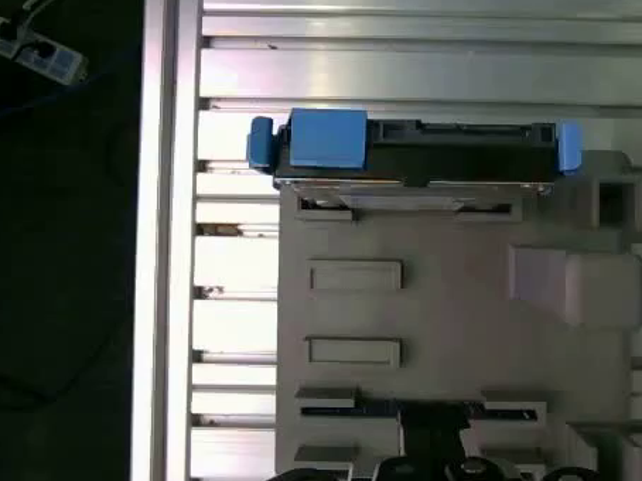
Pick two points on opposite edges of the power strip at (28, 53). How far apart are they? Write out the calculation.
Real span ≈ 7.2 cm
Endpoints: (23, 65), (38, 34)
Apparent span = √((38 − 23)² + (65 − 34)²) = 34 px
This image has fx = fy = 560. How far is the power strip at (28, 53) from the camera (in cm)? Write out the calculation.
Distance = focal length × real span ÷ apparent span = 560 × 7.2 ÷ 34 = 118.6 cm
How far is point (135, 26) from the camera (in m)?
1.21
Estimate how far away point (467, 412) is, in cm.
32.6
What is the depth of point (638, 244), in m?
0.35
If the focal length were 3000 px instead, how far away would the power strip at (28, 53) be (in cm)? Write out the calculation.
Distance = focal length × real span ÷ apparent span = 3000 × 7.2 ÷ 34 = 635.3 cm
